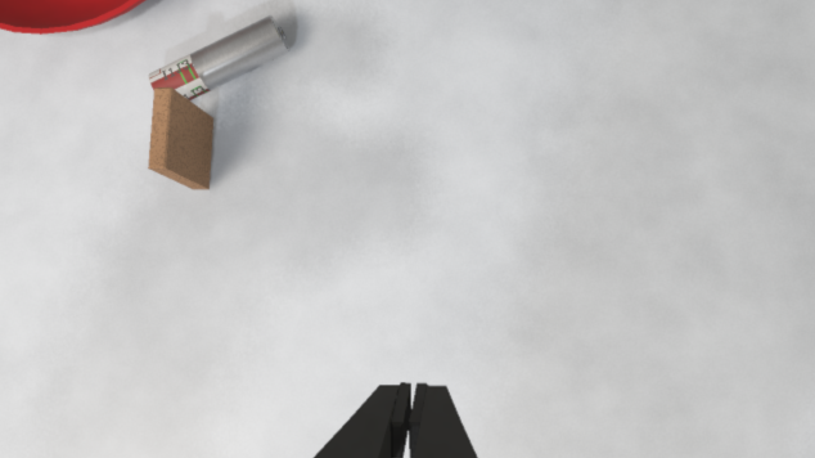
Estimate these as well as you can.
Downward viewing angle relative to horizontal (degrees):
78
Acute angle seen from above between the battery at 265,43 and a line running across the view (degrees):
25
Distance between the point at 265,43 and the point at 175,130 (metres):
0.07
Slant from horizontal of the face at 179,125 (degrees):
90
